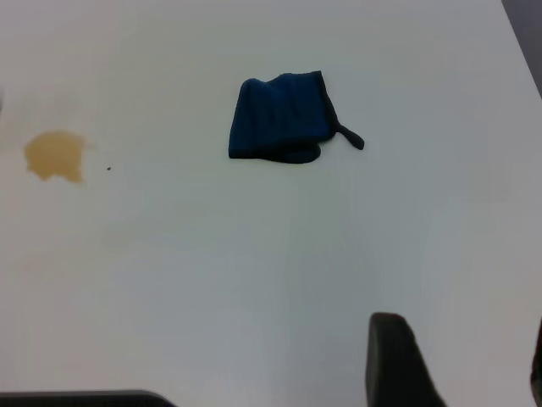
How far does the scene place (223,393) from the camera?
0.451 meters

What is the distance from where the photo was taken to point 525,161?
1.896ft

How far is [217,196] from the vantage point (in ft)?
1.846

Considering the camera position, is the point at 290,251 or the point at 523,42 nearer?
the point at 290,251

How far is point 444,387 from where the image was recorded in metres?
0.449

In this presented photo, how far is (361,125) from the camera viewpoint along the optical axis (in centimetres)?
61.2

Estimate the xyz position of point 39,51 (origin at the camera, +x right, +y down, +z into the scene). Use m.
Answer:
(-0.303, -0.209, 0.694)

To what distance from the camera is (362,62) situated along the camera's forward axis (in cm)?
66.8

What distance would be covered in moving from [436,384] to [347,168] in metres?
0.242

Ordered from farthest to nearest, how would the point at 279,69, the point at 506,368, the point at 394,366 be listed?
the point at 279,69, the point at 506,368, the point at 394,366

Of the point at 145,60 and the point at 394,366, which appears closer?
the point at 394,366

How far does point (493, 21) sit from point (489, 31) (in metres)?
0.022

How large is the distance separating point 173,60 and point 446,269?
0.427 metres

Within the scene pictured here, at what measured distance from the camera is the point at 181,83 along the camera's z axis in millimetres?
656

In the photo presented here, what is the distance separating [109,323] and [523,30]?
0.645 meters

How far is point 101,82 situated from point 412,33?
0.413 meters

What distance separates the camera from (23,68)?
678 millimetres

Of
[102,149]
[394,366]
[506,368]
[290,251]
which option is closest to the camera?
[394,366]

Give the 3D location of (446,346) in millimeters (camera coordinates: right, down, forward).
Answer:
(162, 125, 468)

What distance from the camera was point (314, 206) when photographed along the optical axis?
55.2cm

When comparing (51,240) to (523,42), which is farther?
(523,42)

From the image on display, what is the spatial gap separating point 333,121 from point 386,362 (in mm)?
529

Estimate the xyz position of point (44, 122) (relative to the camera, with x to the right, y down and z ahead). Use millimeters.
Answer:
(-268, -103, 627)
